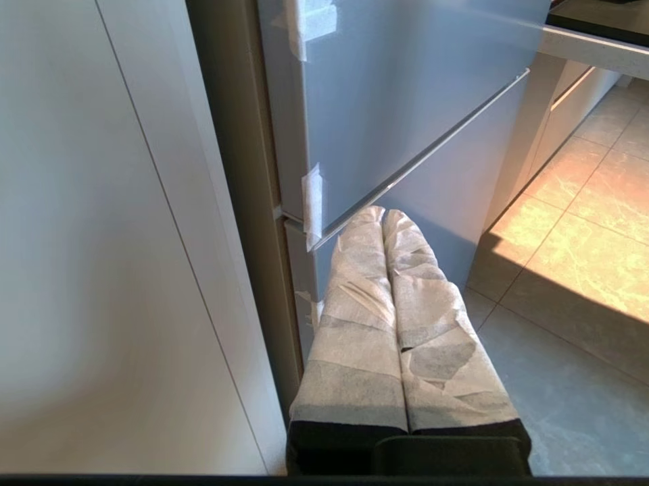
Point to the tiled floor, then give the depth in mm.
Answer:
(593, 283), 1413 millimetres
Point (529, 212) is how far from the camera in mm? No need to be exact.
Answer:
1663 millimetres
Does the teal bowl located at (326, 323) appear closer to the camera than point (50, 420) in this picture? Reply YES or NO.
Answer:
Not in frame
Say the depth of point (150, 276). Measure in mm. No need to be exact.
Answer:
431 millimetres
